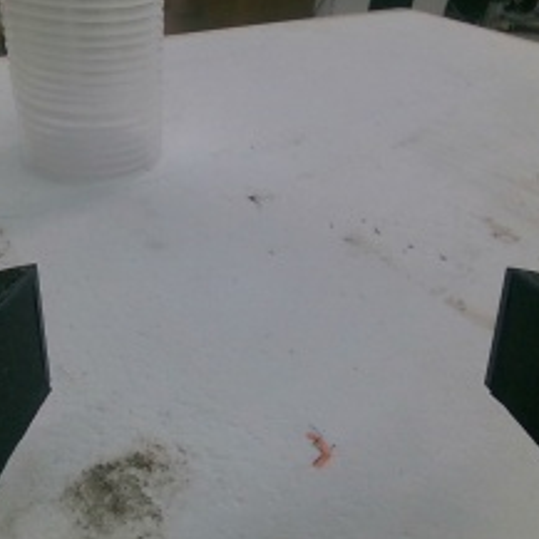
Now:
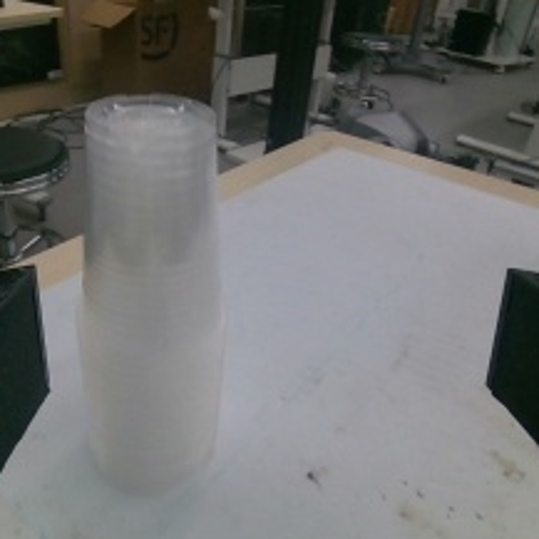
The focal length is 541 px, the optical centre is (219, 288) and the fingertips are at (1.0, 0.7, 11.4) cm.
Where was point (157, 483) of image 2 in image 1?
[79, 176]
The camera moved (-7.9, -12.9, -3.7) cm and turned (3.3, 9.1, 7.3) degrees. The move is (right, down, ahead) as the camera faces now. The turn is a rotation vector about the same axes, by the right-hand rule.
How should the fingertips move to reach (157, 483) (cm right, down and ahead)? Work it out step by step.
In image 1: (79, 176)
Lens distortion: small
Without the rotation = (79, 176) rotated by (-3.3, -9.1, -7.3) degrees = (-27, 228)
Parallax in y = 228 - 483 = -255 px
Pixels from centre = 228 - 288 = -60 px
Depth = (focal length · move down - pixels from centre · move ahead) / parallax = (541 · (-12.9) - (-60) · (-3.7)) / (-255) = (-6978.9 - 222) / (-255) = -7200.9 / (-255) = 28.2 cm
Right of the camera = (x - centre x) · depth / focal length = (157 - 219) · 28.2 / 541 = -3.2 cm
Down from the camera = (y - centre y) · depth / focal length = (483 - 288) · 28.2 / 541 = 10.2 cm
From the fingertips = (right, down, depth) - fingertips = (-3.2, 10.2, 28.2) - (1.0, 0.7, 11.4) = (-4.2, 9.5, 16.8) cm
Between the fingers? no
